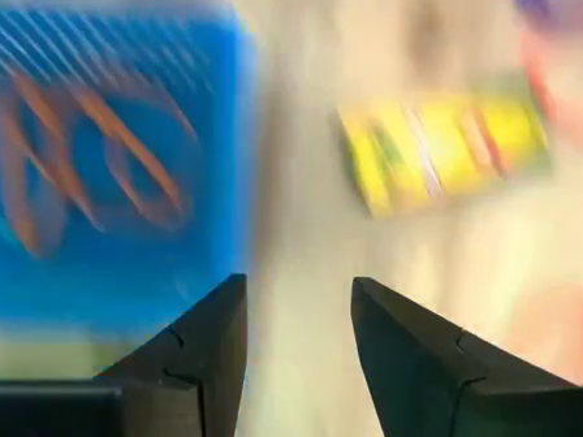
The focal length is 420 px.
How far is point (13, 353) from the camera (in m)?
0.20
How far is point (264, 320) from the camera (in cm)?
21.5
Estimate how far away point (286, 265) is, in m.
0.21
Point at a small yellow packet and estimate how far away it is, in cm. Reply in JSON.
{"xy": [436, 147], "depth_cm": 20.0}
